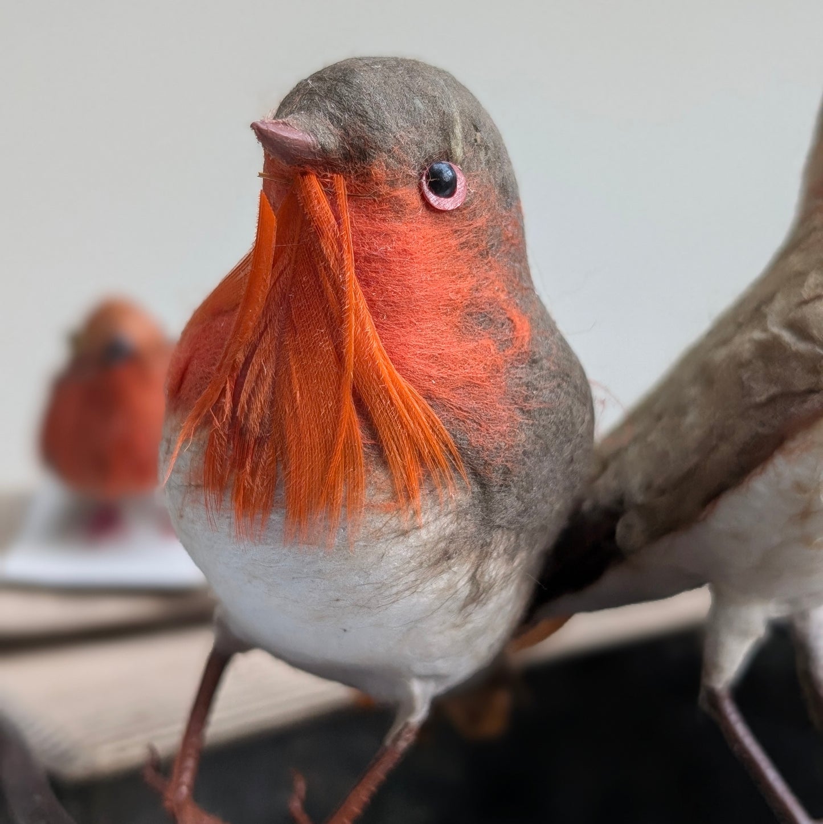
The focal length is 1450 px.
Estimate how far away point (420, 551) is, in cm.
23.9
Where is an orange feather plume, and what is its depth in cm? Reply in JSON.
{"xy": [307, 380], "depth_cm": 23.4}
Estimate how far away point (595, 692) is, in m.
0.41
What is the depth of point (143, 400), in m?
0.49
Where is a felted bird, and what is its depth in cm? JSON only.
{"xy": [110, 406], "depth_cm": 48.2}
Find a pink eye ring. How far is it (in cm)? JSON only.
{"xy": [443, 186], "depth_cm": 23.4}
